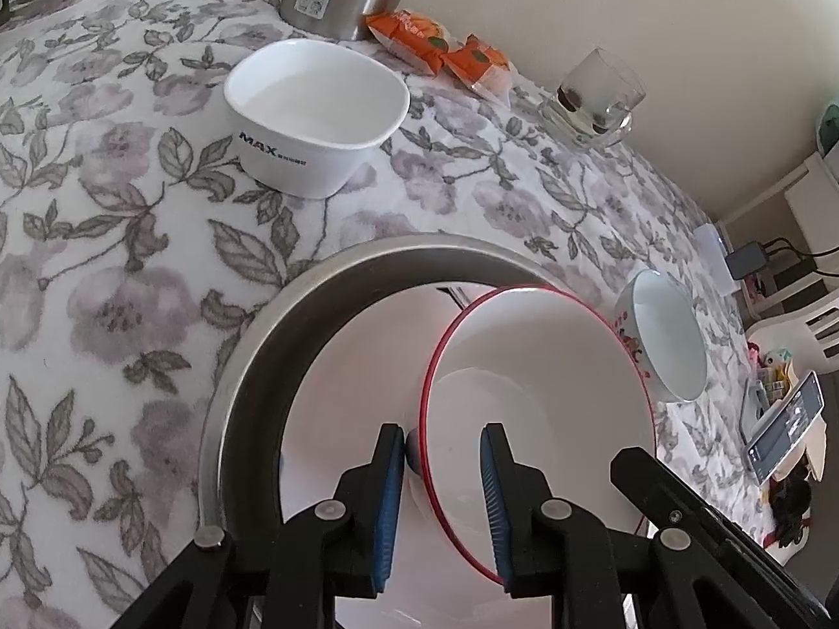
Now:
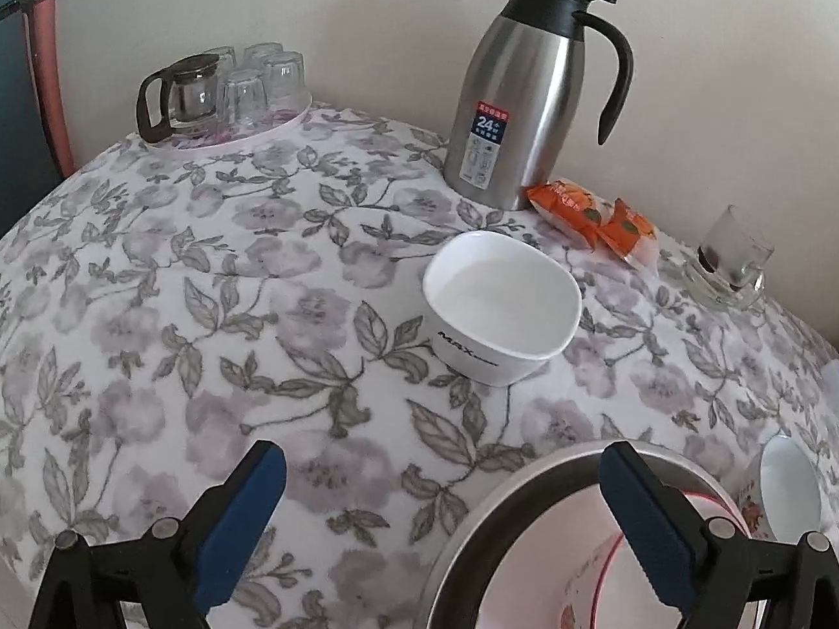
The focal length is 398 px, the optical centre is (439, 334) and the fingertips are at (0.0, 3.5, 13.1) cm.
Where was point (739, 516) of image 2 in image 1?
[615, 337]
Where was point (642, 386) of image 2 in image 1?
[487, 206]
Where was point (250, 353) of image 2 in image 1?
[52, 202]
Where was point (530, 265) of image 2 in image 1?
[351, 67]
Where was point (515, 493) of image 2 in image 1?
[321, 290]
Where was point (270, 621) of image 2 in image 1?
[85, 511]
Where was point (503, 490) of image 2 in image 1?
[305, 288]
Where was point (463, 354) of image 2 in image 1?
[268, 157]
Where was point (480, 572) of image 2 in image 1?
[287, 390]
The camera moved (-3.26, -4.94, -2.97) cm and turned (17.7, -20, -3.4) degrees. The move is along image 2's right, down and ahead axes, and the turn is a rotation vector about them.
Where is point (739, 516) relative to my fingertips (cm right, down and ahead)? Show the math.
Match in image 1: (615, 337)
Lens distortion: too large to triangulate
Estimated depth ≈ 19.1 cm
Right of the camera ≈ 20.4 cm
Down from the camera ≈ 12.4 cm
From the fingertips = (right, down, depth) − fingertips = (20.4, 12.4, 19.1) − (0.0, 3.5, 13.1) = (20.4, 8.9, 6.0) cm
Is that point where the fingertips would close? no
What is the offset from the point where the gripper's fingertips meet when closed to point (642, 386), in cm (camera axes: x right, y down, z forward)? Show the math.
Match in image 1: (487, 206)
Lens distortion: too large to triangulate
Estimated depth ≈ 31.9 cm
Right of the camera ≈ 18.0 cm
Down from the camera ≈ 4.6 cm
From the fingertips = (right, down, depth) − fingertips = (18.0, 4.6, 31.9) − (0.0, 3.5, 13.1) = (18.0, 1.1, 18.8) cm
Is that point where the fingertips would close? no
